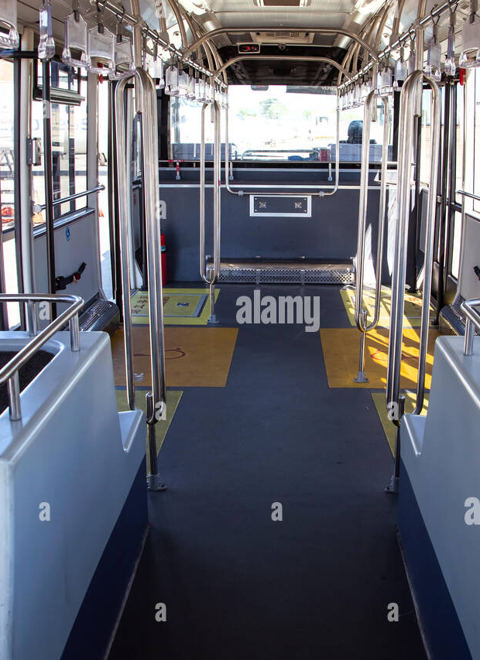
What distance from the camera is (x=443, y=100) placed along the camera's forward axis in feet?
26.5

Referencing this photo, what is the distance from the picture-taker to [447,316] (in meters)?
7.62

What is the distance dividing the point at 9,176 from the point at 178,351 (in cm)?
195

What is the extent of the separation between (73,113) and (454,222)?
403cm

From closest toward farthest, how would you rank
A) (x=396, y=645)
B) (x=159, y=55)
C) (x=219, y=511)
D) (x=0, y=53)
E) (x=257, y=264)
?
1. (x=396, y=645)
2. (x=219, y=511)
3. (x=0, y=53)
4. (x=159, y=55)
5. (x=257, y=264)

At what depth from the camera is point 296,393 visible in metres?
5.49

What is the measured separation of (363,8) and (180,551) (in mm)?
5110

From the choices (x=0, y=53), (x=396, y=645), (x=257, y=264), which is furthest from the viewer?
(x=257, y=264)

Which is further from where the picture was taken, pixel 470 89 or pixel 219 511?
pixel 470 89

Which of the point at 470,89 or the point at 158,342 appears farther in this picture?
the point at 470,89

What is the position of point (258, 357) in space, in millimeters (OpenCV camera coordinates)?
(158, 224, 6399)

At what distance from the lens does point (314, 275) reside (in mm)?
9234

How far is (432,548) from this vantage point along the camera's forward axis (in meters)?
2.67

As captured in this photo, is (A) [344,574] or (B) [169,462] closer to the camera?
(A) [344,574]

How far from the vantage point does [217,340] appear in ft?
22.8

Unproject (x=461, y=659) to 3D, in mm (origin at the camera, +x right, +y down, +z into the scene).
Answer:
(640, 952, 2202)

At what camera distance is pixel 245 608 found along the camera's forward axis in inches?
117

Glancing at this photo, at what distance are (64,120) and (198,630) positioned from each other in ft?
16.5

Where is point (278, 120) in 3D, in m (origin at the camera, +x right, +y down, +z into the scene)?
(0.53, -2.90, 10.83)

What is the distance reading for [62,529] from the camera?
7.34 ft

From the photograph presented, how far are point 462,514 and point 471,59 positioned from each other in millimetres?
1994

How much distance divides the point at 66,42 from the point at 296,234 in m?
6.38

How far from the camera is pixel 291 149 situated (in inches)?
428
